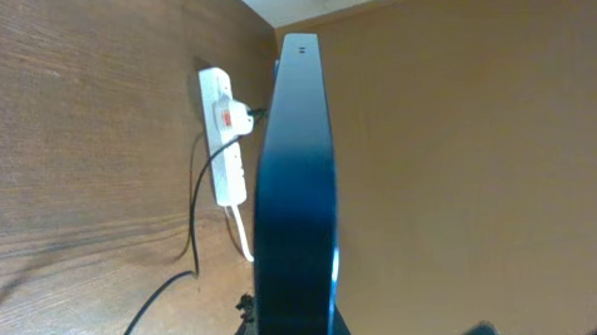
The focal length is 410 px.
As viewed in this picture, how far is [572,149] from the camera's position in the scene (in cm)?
78.4

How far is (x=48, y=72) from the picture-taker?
1.182 ft

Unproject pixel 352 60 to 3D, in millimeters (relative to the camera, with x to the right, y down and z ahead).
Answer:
(126, -248, 951)

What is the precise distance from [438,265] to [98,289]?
691mm

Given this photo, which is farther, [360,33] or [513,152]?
[360,33]

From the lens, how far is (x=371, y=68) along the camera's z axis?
3.058 ft

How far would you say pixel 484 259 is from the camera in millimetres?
829

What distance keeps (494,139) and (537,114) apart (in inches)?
3.62

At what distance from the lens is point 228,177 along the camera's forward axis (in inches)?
23.64

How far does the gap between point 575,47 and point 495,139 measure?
22.7 centimetres

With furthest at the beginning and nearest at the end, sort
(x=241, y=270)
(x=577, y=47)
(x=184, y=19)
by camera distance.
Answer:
1. (x=577, y=47)
2. (x=241, y=270)
3. (x=184, y=19)

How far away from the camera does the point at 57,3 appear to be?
0.383 m

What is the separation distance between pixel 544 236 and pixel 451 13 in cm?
49.9

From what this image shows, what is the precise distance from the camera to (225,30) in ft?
2.420

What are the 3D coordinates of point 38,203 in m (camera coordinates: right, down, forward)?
(-0.211, 0.030, 0.330)

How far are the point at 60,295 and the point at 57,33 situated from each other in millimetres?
235

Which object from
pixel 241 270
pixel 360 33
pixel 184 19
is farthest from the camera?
pixel 360 33

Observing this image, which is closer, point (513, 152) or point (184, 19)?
point (184, 19)

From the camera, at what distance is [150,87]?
1.636 feet

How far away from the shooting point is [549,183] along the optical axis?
796mm

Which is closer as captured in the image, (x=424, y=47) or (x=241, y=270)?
(x=241, y=270)

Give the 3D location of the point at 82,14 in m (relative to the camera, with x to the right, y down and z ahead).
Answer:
(-0.216, -0.154, 0.411)

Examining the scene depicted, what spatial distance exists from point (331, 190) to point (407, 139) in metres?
0.873
